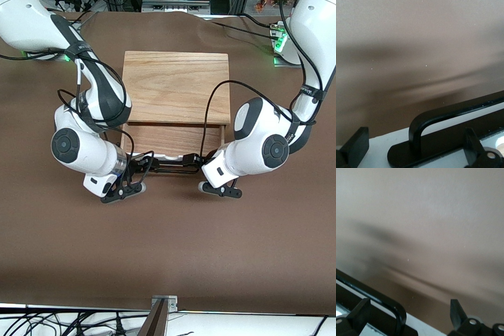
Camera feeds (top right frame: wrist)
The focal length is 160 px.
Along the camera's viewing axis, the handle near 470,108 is 17 centimetres out.
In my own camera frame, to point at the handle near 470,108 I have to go up.
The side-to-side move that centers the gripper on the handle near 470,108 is 6 centimetres to the right.
